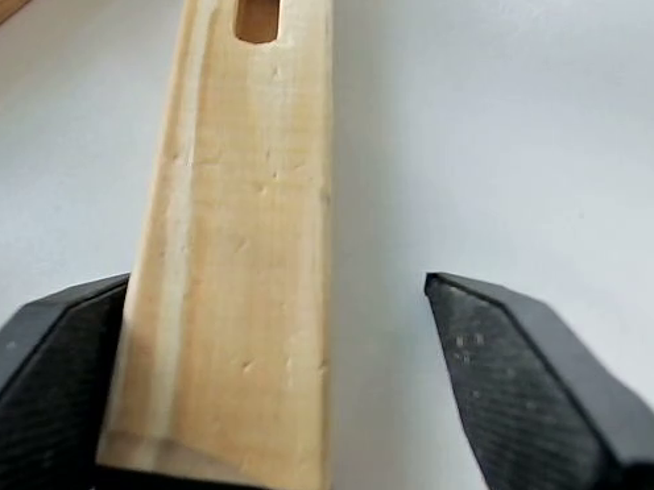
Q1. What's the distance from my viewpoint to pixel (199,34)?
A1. 9.3 centimetres

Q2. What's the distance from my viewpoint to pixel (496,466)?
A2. 6.8 centimetres

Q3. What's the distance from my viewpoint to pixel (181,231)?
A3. 7.7 centimetres

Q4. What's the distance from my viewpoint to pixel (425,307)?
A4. 10.0 centimetres

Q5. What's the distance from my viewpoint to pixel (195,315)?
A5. 7.1 centimetres

